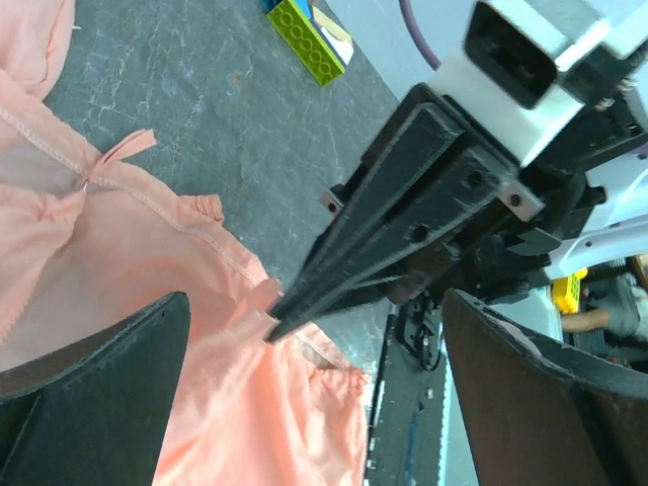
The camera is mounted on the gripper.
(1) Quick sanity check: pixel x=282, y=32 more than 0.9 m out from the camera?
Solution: No
